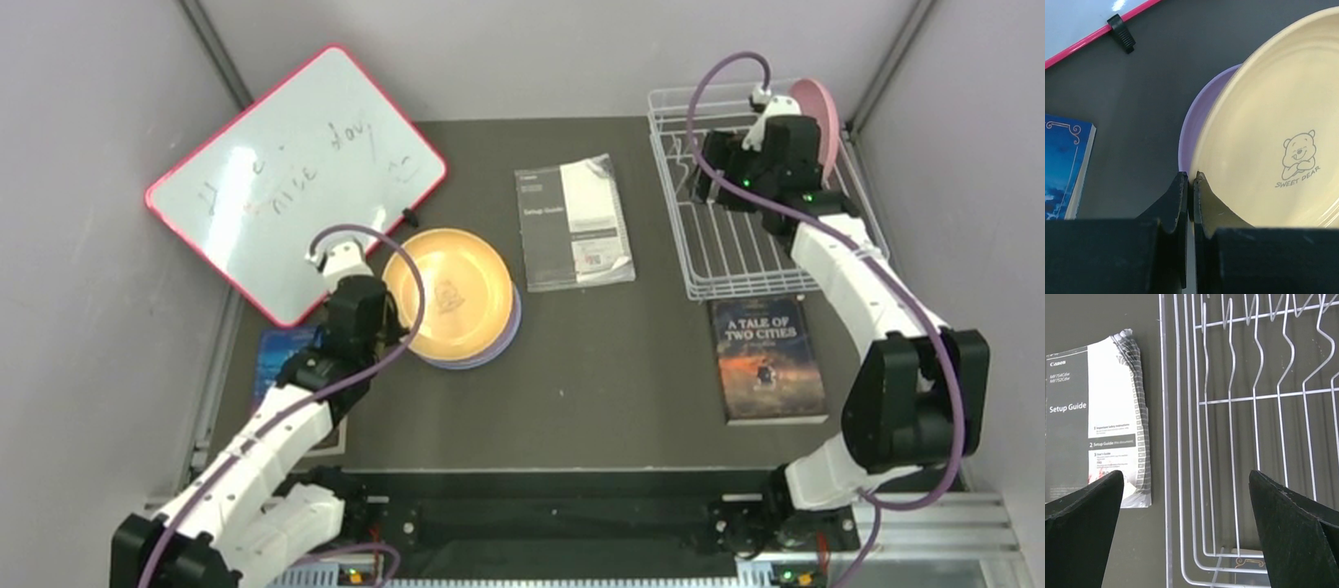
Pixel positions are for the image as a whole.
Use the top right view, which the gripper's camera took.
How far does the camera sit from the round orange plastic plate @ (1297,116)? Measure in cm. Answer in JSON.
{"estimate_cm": 17}
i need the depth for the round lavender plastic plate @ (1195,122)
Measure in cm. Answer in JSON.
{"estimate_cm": 24}
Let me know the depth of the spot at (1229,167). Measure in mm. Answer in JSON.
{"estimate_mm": 166}
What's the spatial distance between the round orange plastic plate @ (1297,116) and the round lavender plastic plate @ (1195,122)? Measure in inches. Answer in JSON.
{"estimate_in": 4}
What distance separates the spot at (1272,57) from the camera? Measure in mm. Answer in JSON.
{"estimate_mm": 147}
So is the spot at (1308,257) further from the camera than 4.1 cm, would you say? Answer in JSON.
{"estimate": false}
